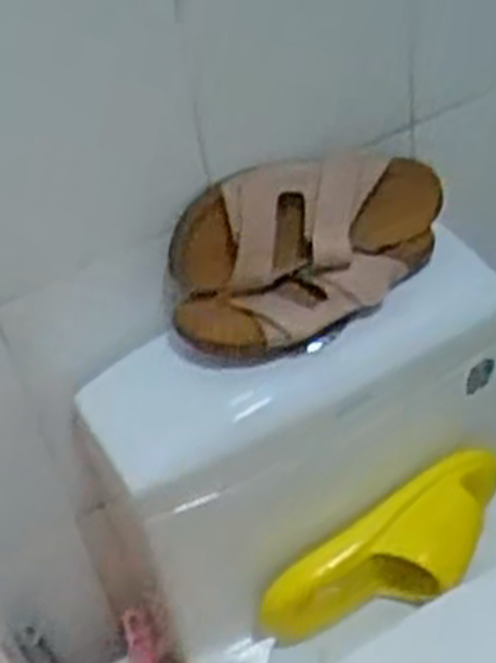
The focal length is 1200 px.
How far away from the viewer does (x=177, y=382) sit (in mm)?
1011

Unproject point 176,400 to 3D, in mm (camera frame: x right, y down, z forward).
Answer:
(-59, 58, 1009)

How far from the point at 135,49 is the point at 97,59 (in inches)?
1.27

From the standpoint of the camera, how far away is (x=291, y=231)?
99.7 cm

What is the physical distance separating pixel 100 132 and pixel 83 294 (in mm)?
147

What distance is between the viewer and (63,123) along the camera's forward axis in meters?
0.944

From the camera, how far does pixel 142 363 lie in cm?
101.3

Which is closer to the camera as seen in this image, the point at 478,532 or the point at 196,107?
the point at 196,107

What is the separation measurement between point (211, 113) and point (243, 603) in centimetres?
44.4

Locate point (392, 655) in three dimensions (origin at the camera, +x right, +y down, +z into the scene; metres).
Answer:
(0.135, 0.304, 1.108)

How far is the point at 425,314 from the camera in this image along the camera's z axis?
3.498ft

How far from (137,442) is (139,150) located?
0.780ft

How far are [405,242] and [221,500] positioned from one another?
0.903 ft

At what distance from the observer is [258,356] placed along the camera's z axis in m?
1.013

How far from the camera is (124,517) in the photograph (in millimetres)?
1171

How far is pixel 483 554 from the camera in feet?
3.688

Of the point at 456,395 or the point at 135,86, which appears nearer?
the point at 135,86

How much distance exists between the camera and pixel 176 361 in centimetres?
101.3

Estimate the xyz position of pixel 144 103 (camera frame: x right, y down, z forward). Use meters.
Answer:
(-0.080, -0.176, 0.950)

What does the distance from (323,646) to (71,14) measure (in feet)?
2.136

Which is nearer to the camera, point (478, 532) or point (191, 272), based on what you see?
point (191, 272)
